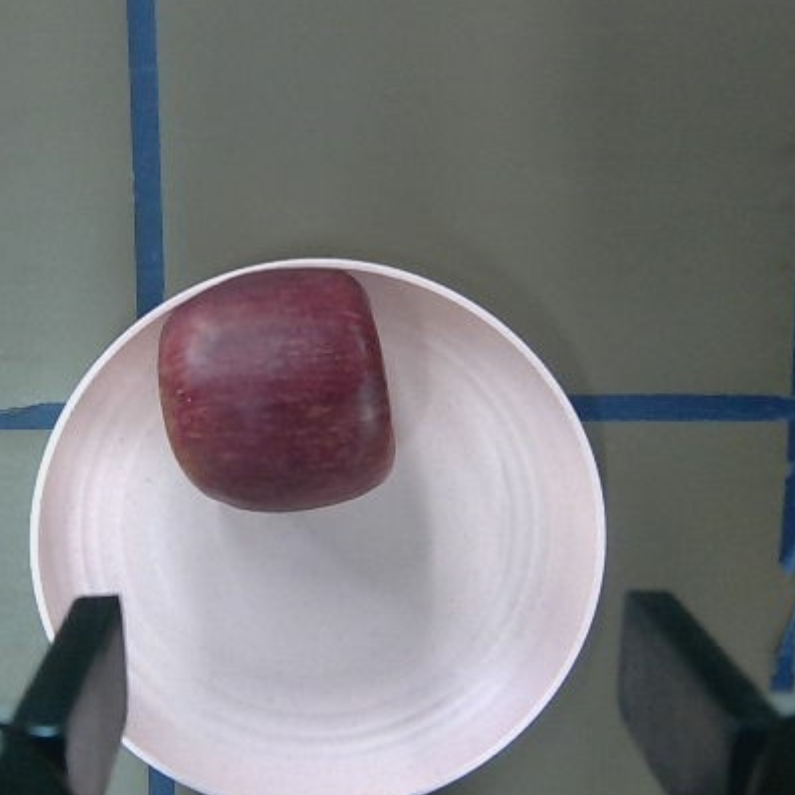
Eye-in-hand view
Operator: Let me know whether the apple exceeds 10 cm in width. Write 1 for yes and 0 for no.
Robot: 0
Operator: I'm wondering how far the apple at pixel (272, 366) is from the plate at pixel (330, 661). In centimetres, please. A rough figure will do.
Robot: 14
